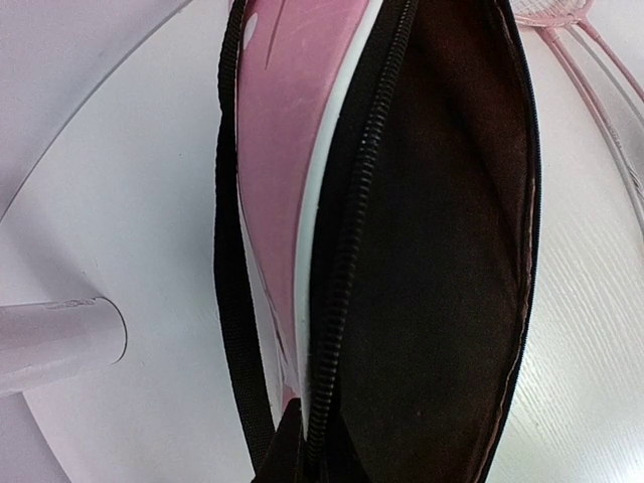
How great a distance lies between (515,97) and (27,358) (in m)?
0.402

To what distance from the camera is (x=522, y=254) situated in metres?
0.209

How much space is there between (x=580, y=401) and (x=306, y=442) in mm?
259

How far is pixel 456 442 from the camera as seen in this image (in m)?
0.189

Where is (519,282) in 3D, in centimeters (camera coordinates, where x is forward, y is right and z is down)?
(20.8, 14.5, 3.3)

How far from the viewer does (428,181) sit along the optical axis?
20.9 cm

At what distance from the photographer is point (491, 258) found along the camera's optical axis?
0.209 m

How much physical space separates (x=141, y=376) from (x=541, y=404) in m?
0.338

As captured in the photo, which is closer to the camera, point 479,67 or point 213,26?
point 479,67

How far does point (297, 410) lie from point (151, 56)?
0.362 metres

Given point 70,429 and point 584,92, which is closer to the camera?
point 584,92

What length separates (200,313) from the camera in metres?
0.260

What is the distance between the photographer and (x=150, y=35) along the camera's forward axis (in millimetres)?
310

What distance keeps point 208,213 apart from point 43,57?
0.876ft

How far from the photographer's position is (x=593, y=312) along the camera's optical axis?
0.636ft

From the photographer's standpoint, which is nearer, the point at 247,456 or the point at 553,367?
the point at 553,367

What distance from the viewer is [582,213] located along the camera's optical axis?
20.2cm

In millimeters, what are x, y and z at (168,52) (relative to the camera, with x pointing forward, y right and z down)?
(294, -146, -186)

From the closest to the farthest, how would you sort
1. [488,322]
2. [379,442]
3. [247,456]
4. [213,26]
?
[379,442] → [488,322] → [247,456] → [213,26]

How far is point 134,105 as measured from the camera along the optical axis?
0.973ft

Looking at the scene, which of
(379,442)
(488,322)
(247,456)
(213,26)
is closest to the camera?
(379,442)

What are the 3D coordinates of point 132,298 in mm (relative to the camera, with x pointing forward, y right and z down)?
(277, -162, 57)

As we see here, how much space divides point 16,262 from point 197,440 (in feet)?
1.066
